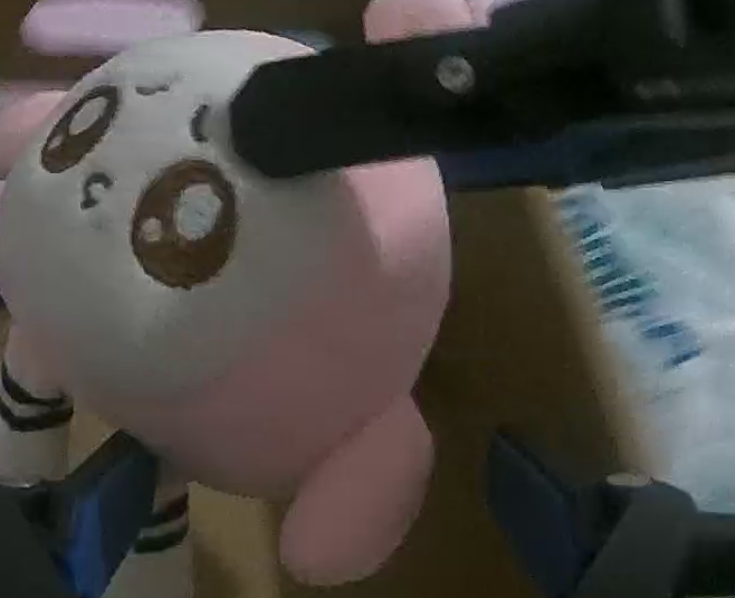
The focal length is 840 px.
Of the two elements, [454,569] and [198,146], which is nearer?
[198,146]

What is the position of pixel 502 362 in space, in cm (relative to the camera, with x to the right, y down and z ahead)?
(4.3, 2.1, 26.8)

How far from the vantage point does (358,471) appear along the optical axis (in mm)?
138

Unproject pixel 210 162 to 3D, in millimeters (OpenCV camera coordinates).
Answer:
(-23, -20, 122)

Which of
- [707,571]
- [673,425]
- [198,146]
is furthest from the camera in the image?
[673,425]

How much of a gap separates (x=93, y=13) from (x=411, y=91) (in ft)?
0.922

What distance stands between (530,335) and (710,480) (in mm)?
73

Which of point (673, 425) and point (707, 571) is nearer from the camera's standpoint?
point (707, 571)

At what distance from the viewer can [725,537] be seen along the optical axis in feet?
0.300

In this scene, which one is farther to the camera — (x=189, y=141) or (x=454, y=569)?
(x=454, y=569)

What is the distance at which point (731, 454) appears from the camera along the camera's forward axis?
24.1cm

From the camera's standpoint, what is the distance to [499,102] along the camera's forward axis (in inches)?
4.04

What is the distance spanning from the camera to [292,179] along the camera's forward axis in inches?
4.64

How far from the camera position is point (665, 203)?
0.318 meters

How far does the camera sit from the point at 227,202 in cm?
12.1

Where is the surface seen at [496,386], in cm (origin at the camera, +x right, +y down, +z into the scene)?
(4.1, 2.8, 26.7)

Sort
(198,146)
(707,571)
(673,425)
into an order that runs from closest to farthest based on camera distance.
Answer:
(707,571), (198,146), (673,425)

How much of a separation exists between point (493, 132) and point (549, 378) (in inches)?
6.16

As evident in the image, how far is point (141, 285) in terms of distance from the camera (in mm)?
123

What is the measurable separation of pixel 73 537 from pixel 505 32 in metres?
0.083

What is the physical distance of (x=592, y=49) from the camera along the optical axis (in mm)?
95
